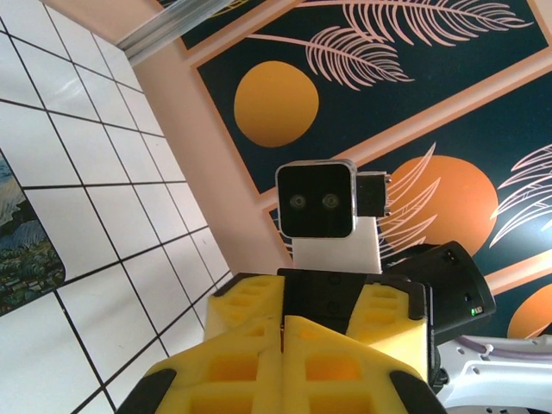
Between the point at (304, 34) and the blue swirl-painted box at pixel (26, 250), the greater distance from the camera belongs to the point at (304, 34).
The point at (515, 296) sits 667 mm from the camera.
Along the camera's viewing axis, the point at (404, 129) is 671 mm out.
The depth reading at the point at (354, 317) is 122 mm.
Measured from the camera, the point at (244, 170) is 737 mm away.
